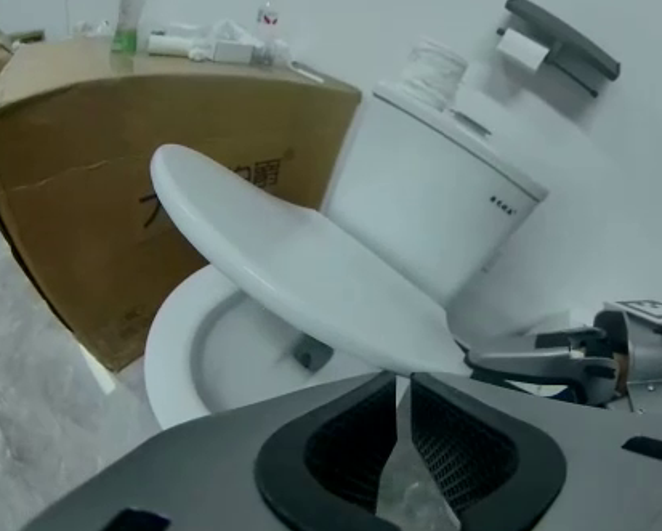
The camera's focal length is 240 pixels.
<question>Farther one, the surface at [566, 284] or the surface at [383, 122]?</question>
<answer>surface at [566, 284]</answer>
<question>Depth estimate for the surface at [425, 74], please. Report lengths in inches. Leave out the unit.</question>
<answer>12.2</answer>
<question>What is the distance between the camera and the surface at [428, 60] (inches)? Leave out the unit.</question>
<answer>11.6</answer>
